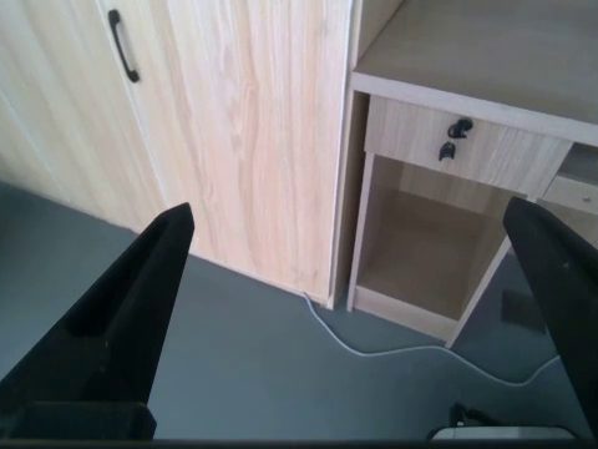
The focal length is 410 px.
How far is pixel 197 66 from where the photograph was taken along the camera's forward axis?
0.709 metres

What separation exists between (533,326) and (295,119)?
2.823 feet

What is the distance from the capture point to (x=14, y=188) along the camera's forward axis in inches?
54.37

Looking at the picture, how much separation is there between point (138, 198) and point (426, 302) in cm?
77.6

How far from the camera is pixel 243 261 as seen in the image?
3.537 ft

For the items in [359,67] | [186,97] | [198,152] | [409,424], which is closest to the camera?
[359,67]

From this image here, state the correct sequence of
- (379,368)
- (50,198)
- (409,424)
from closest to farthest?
(409,424)
(379,368)
(50,198)

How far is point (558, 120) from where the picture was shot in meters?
0.536

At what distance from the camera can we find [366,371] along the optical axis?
1.017 m

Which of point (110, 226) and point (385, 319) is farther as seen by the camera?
point (110, 226)

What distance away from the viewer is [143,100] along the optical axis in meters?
0.815

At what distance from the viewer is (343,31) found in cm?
57.2

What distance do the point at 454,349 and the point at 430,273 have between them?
0.205 metres

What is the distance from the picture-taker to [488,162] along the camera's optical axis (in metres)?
0.632

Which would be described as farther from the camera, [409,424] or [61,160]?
[61,160]

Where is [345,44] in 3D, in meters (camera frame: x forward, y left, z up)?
(0.582, -0.067, 0.254)

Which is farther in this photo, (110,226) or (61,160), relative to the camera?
(110,226)

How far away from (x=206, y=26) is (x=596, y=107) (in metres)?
0.578

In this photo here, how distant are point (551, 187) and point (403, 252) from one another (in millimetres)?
501

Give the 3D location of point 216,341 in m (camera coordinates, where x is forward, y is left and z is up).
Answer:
(1.074, 0.215, -0.307)

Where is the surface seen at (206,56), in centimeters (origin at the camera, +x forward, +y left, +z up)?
(68.8, 15.3, 27.7)

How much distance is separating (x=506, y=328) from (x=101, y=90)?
1122 millimetres

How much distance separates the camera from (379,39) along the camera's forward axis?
676 mm
